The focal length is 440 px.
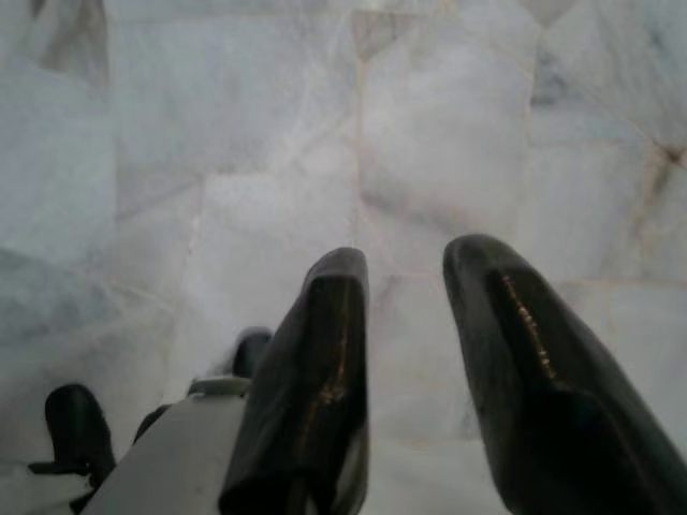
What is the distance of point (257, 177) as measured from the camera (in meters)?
0.687

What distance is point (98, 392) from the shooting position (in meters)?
0.627

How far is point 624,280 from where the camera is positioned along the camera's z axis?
2.346 ft

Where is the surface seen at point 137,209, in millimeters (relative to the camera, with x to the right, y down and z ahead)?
(-316, -64, 671)

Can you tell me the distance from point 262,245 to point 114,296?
23.2 centimetres

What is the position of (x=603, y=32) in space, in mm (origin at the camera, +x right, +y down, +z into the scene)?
(466, -389, 773)

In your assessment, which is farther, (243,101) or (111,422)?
(243,101)

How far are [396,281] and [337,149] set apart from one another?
0.232 m

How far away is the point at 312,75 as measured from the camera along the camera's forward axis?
0.722 meters

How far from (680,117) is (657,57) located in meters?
0.116

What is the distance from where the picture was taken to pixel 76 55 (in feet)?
2.336

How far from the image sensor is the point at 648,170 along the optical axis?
74.2cm

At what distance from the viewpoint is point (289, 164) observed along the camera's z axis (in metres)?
0.694

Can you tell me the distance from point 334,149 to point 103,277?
404 millimetres

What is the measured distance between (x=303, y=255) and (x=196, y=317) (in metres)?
0.182

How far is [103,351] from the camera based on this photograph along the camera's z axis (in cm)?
63.5

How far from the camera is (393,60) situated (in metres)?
0.736

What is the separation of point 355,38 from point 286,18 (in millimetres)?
123

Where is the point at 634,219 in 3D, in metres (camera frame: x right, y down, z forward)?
(0.492, -0.053, 0.729)

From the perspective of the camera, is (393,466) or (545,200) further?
(545,200)

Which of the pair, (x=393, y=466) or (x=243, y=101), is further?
(x=243, y=101)
